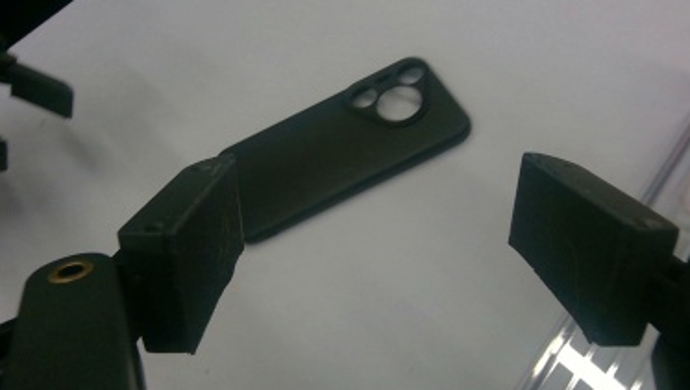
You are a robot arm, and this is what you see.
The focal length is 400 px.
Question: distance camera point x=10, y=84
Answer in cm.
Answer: The camera is 27 cm from point x=10, y=84.

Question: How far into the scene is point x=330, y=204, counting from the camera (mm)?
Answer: Somewhere near 253 mm.

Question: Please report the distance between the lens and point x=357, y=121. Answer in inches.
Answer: It's about 10 in away.

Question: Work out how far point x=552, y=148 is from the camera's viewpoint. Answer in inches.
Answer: The camera is 9 in from point x=552, y=148.

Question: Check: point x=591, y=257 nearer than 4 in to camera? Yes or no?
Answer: Yes.

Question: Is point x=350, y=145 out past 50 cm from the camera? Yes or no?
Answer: No.

